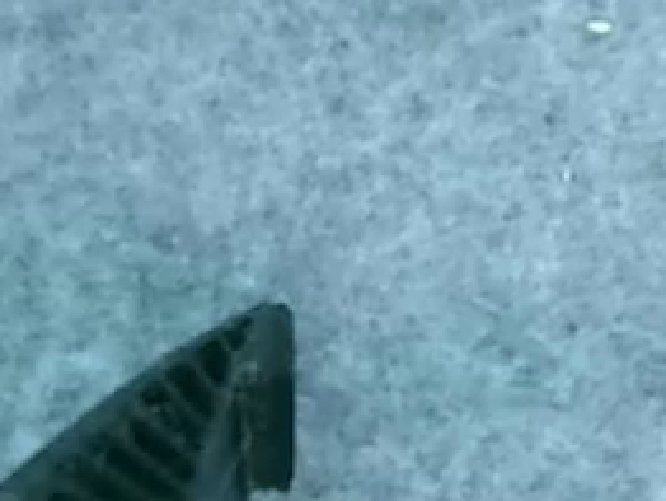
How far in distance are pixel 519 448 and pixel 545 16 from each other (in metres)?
0.046

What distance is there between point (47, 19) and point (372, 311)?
44 mm

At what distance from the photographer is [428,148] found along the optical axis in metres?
0.118

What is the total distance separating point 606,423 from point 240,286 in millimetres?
42

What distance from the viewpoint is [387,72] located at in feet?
0.381

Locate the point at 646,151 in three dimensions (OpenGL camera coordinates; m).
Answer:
(0.033, 0.010, -0.120)

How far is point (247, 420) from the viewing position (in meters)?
0.107

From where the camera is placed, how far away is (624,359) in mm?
123

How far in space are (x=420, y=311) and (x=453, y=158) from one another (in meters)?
0.016

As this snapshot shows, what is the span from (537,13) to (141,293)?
0.163ft

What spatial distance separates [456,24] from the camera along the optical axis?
116 mm

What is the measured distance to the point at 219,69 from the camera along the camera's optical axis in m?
0.114

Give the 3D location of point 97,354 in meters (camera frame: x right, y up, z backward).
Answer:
(-0.023, -0.010, -0.118)

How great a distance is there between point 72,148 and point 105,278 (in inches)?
0.52

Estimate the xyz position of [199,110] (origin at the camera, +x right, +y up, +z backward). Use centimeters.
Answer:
(-1.3, 1.4, -11.5)

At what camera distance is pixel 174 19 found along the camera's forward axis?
0.371 feet

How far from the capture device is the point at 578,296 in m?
0.122

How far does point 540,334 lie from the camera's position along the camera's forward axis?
0.401 ft
